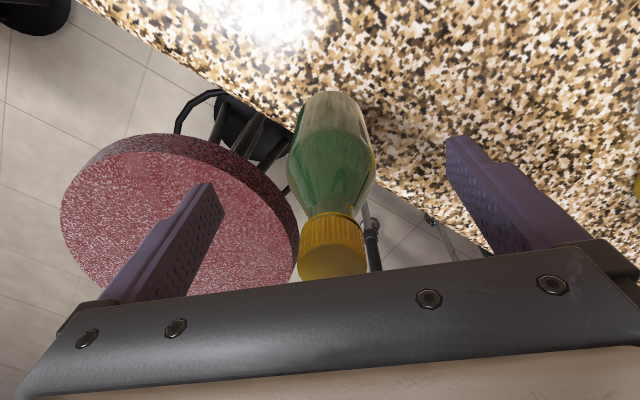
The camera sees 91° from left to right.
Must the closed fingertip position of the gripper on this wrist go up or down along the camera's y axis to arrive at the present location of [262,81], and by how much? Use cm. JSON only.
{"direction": "up", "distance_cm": 9.9}

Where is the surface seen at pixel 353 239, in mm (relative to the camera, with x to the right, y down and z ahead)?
(15, 18, 141)

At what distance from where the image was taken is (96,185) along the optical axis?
1.757 feet

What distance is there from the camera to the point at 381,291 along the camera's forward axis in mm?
61

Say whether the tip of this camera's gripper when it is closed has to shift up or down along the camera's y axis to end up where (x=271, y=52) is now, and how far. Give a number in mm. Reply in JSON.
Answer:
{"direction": "up", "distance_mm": 120}

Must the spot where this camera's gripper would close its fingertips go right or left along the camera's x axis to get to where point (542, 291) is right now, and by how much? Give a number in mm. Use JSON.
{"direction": "right", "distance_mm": 35}

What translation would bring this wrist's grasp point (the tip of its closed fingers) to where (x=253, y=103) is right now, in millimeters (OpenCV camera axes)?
(-67, -83, 154)

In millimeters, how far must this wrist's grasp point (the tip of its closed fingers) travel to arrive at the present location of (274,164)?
1269

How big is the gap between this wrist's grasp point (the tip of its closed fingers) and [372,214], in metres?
1.40

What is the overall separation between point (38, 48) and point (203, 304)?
5.260 ft

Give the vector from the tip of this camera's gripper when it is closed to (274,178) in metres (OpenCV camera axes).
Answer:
(-0.210, -0.088, 1.282)

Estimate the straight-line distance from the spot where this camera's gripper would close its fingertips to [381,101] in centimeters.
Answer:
17.7

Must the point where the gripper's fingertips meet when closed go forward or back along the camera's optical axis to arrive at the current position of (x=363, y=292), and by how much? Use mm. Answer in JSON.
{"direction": "back", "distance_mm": 91}

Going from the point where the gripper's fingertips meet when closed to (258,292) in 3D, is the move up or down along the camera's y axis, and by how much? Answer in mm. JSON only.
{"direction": "down", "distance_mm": 30}

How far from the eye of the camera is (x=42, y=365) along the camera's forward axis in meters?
0.06

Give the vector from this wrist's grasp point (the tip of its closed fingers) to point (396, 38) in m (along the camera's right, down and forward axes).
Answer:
(0.062, -0.128, 0.117)

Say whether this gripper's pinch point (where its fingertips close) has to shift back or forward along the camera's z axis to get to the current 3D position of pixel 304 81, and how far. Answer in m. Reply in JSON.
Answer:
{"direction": "forward", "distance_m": 0.138}

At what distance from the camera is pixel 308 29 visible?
0.27m

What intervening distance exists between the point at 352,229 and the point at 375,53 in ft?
0.64

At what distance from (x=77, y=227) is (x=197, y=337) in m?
0.68
